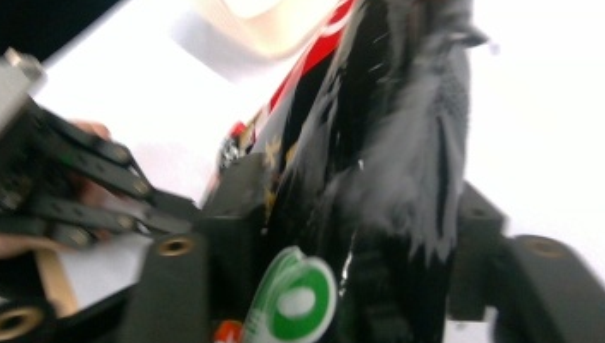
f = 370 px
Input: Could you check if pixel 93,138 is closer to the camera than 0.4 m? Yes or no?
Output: yes
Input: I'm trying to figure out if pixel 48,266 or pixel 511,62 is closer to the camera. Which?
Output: Between pixel 48,266 and pixel 511,62, the one closer to the camera is pixel 511,62.
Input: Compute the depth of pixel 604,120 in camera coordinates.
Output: Pixel 604,120 has a depth from the camera of 0.181 m.
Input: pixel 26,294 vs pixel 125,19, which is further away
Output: Between pixel 26,294 and pixel 125,19, the more distant from the lens is pixel 125,19.
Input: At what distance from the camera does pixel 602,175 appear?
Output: From the viewpoint of this photo, pixel 602,175 is 0.171 m away.
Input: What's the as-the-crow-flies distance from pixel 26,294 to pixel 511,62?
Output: The distance separating pixel 26,294 and pixel 511,62 is roughly 0.353 m.
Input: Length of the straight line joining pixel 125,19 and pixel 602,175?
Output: Measured point to point, pixel 125,19 and pixel 602,175 are 0.433 m apart.
